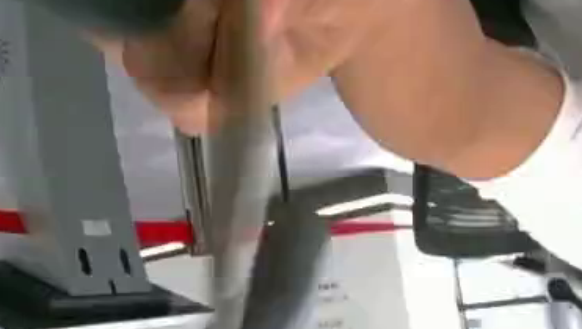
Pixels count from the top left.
Q: Would you say the spot at (353, 191) is behind the spot at (80, 188), depth-wise, from the camera's view?
A: Yep.
Q: How far does the camera sit from the spot at (115, 235)?
A: It's roughly 120.5 cm from the lens.
Q: What distance separates the spot at (87, 265) from the camera?
A: It's roughly 112.0 cm from the lens.
